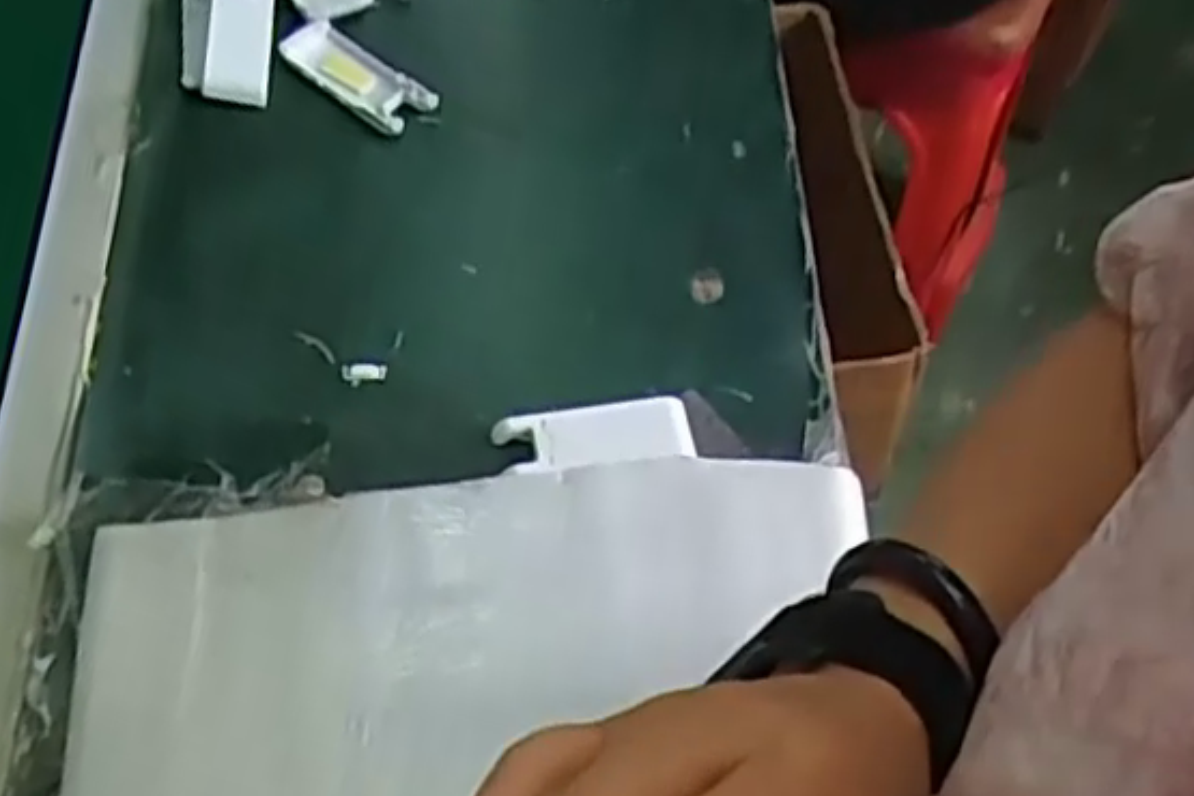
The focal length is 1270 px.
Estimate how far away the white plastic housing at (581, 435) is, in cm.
66.6
